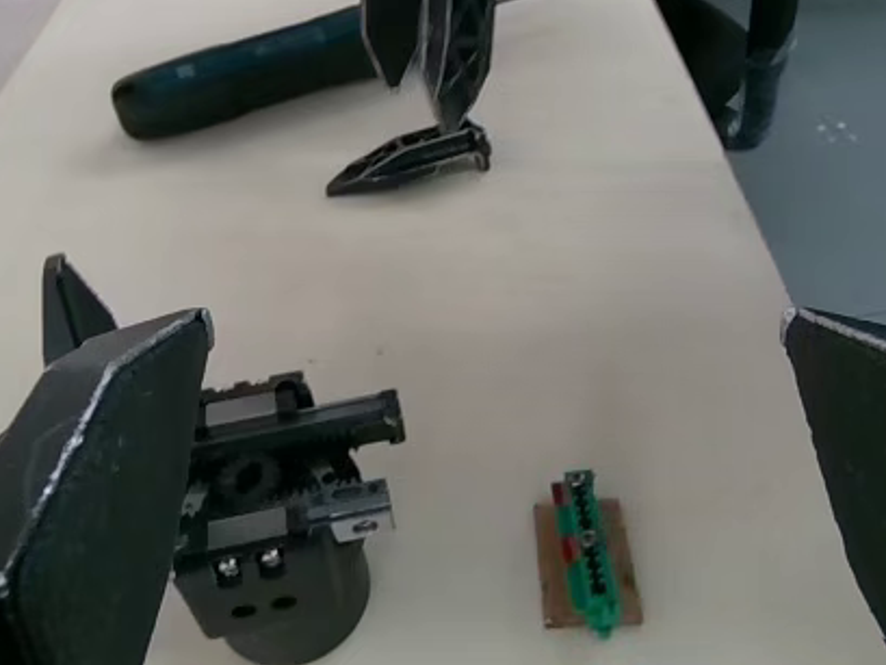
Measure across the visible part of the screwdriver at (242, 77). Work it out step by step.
True span ≈ 3.3 cm
Edges: (233, 45), (252, 109)
Span in the image = √((252 - 233)² + (109 - 45)²) = 67 px
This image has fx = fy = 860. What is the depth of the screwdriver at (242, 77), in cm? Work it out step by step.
Depth = focal length · true span / span in the image = 860 · 3.3 / 67 = 42.4 cm
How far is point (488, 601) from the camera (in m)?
0.250
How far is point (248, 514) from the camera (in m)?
0.207
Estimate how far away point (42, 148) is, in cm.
44.7
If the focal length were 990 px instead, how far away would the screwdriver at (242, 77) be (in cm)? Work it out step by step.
Depth = focal length · true span / span in the image = 990 · 3.3 / 67 = 48.8 cm
